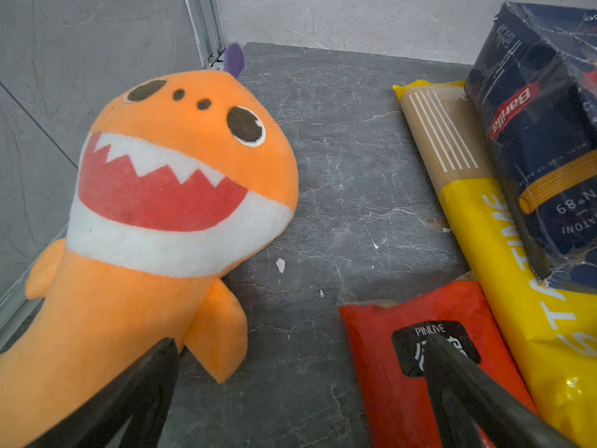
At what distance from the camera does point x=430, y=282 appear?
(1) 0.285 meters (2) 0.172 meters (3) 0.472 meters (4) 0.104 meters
(2)
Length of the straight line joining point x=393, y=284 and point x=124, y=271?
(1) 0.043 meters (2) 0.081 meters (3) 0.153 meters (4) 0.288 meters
(3)
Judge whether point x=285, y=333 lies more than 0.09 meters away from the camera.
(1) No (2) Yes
(2)
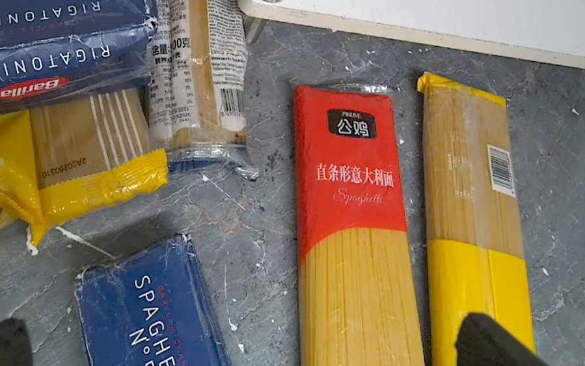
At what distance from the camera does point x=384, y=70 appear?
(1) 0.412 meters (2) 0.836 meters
(1)
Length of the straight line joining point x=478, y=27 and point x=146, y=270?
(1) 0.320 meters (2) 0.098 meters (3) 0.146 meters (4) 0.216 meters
(1)
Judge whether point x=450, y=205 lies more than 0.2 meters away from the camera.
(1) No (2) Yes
(2)
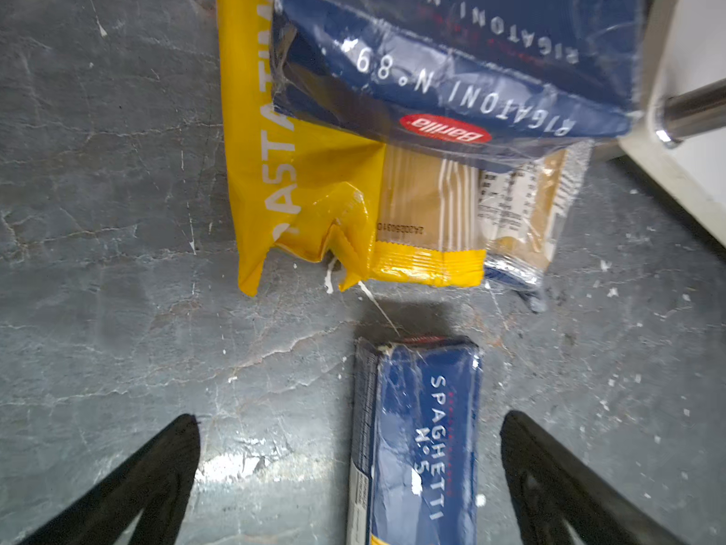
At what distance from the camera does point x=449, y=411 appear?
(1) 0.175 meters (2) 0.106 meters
(1)
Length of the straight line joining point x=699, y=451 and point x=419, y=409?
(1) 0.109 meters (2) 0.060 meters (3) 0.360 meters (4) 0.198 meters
(3)
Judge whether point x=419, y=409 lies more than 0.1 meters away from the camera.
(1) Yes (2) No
(1)
